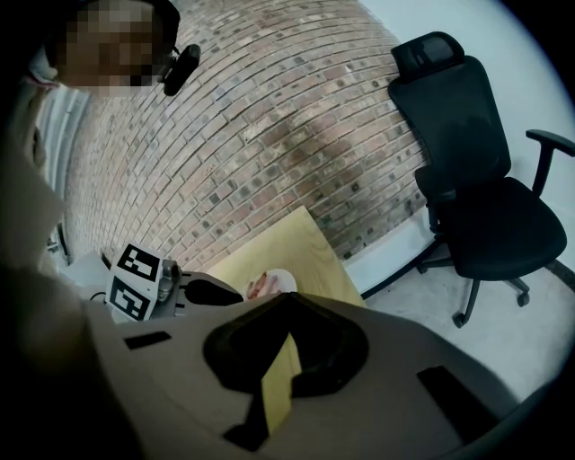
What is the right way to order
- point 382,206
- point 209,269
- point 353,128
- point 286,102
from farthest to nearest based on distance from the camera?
point 209,269 > point 382,206 > point 353,128 > point 286,102

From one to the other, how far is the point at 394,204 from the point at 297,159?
0.530 meters

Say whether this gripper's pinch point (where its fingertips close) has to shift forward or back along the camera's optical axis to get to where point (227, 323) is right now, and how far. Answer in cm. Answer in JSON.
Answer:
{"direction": "back", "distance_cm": 5.5}

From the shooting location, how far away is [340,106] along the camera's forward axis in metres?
0.421

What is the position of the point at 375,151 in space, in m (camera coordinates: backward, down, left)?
(-0.487, -0.325, -0.377)

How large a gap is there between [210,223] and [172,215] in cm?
22.3

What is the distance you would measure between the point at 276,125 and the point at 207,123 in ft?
0.922

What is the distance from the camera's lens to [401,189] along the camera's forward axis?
55.0 cm

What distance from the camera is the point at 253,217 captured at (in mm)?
577

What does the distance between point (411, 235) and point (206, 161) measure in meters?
1.090

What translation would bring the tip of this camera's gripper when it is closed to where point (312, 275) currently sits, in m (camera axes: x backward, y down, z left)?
(-0.087, 0.021, -0.041)

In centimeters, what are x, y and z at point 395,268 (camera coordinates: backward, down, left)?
(-65.2, 24.9, -62.1)

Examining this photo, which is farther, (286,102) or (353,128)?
(353,128)

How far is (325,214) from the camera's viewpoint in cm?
58.5

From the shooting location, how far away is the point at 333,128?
0.454m

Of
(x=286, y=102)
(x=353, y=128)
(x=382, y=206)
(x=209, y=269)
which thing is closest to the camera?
(x=286, y=102)

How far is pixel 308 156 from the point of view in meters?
0.496

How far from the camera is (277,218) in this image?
58.2 centimetres

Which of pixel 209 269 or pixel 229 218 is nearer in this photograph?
pixel 229 218

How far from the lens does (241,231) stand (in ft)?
1.959

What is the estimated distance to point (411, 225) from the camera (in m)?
0.598

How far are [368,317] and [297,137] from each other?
566 mm

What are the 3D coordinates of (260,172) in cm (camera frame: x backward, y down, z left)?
(-51.0, -21.3, 11.3)

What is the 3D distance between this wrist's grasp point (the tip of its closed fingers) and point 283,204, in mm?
477

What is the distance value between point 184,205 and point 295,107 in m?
0.636

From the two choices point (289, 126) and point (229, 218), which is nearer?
point (289, 126)

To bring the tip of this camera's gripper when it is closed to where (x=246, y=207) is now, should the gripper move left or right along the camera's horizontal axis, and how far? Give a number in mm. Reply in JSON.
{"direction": "left", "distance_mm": 175}
